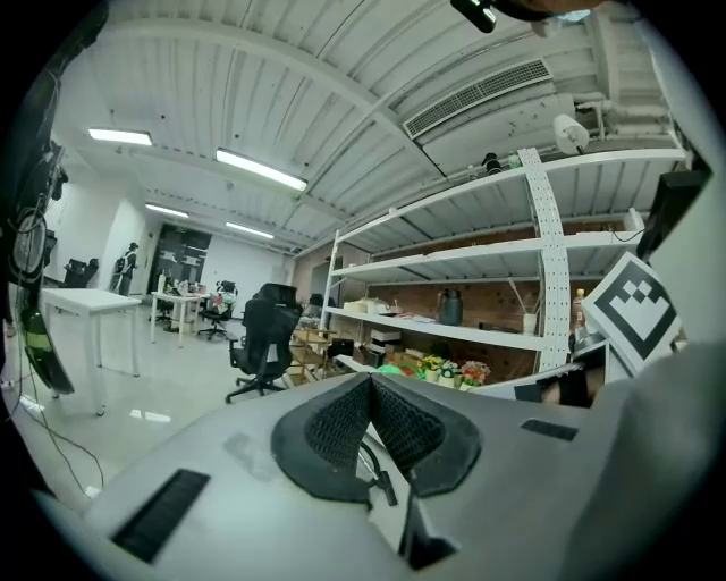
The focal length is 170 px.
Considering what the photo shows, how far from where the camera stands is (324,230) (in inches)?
164.39

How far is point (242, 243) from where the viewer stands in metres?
4.66

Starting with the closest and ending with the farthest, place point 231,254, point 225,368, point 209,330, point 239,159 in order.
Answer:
point 239,159 < point 225,368 < point 209,330 < point 231,254

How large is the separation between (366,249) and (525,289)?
178.0 cm

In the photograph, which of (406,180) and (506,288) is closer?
(506,288)

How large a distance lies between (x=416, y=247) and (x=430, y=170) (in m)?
0.89

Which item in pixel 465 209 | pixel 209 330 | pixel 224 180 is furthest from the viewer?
pixel 209 330

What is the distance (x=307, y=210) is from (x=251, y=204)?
4.319 feet

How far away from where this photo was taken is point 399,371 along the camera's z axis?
3.587ft

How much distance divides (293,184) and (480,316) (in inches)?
98.52

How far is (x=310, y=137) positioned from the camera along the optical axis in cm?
153.5

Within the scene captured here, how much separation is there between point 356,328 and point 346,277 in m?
0.79

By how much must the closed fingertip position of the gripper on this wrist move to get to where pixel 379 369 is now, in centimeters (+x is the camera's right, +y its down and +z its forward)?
(9.1, 53.7, 109.4)

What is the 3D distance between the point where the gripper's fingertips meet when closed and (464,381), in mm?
1098

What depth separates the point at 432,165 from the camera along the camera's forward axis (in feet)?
4.97

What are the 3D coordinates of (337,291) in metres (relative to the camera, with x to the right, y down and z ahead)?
(-0.363, 0.014, 2.146)

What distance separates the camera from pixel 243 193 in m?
2.65

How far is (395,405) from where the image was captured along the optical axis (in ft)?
0.28

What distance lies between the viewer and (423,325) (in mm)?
938

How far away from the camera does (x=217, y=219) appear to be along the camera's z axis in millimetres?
3218

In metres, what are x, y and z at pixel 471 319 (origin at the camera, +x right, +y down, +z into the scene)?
(0.872, 0.245, 1.284)

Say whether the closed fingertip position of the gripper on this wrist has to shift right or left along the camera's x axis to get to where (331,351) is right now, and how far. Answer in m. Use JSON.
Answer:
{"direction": "left", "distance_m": 0.350}

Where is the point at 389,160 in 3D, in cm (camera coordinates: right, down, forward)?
(28.6, -158.2, 179.3)

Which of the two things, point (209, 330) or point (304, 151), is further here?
point (209, 330)

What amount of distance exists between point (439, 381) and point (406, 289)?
1063 millimetres

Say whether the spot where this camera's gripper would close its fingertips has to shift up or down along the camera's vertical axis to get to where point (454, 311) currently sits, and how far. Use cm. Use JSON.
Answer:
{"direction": "down", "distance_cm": 7.0}
